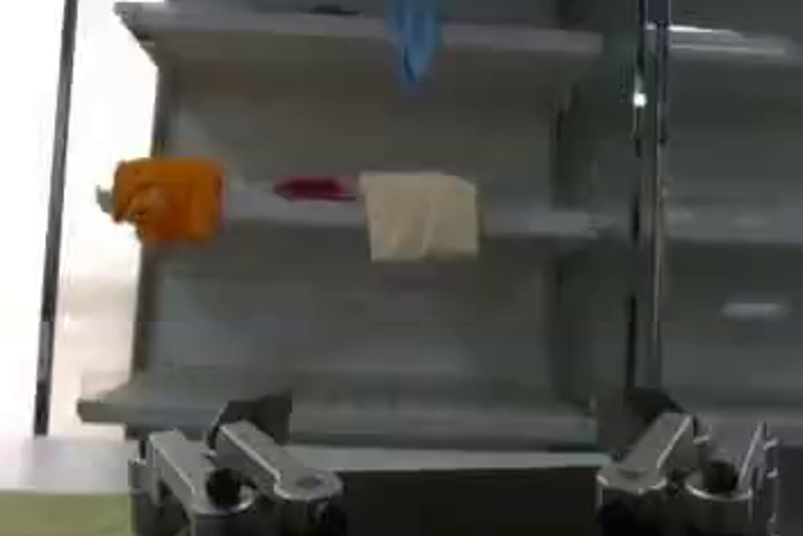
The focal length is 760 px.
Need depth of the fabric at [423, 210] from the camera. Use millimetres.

1323mm

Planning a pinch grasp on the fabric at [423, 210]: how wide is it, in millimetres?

191mm

